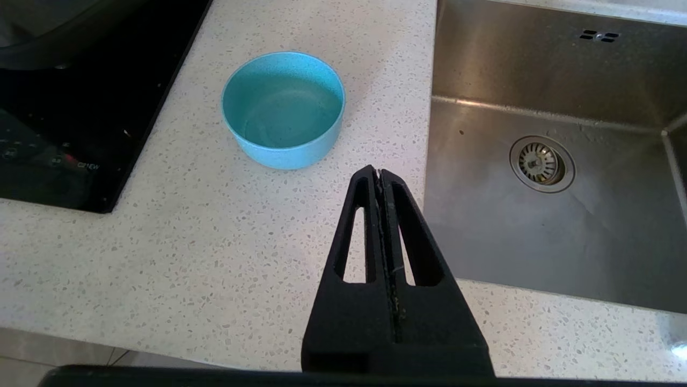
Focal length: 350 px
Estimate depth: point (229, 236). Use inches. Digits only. 13.1
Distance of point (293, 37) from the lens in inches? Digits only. 17.6
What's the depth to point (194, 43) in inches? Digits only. 17.4
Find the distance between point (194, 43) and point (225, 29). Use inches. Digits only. 1.8
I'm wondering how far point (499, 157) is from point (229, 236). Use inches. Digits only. 16.6
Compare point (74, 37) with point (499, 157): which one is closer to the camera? point (74, 37)
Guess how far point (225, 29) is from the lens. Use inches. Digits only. 17.8
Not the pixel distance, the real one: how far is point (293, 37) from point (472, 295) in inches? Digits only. 14.6
